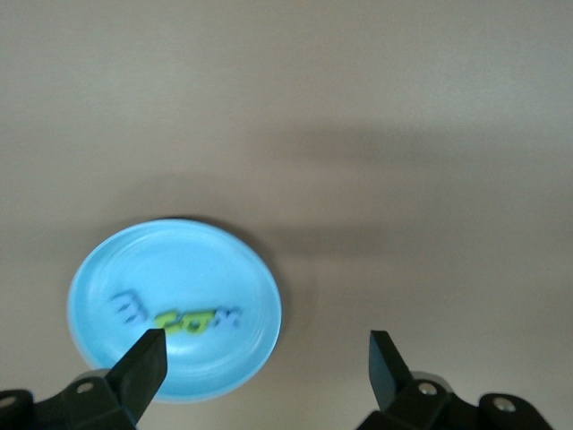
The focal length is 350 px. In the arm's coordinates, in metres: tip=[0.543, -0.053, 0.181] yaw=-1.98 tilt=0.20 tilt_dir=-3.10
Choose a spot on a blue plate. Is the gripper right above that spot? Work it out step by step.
Blue plate: at (182, 277)
Where the gripper would land: (261, 232)
Offset right in the picture ≈ -0.081 m
Offset up in the picture ≈ -0.042 m
Picture right, in the arm's axes = (cos(yaw), sin(yaw)) = (cos(-1.98), sin(-1.98)) = (-0.398, -0.917)
Picture up, in the arm's axes = (-sin(yaw), cos(yaw)) = (0.917, -0.398)
Move = offset right × picture right + offset up × picture up = -0.081 × (-0.398, -0.917) + (-0.042) × (0.917, -0.398) = (-0.006, 0.091) m
Target = tip + move = (0.543, -0.053) + (-0.006, 0.091) = (0.537, 0.038) m
Length of the move = √((-0.006)² + 0.091²) = 0.091 m
Lined up (within 0.02 m)? 0.091 ≥ 0.02, so no
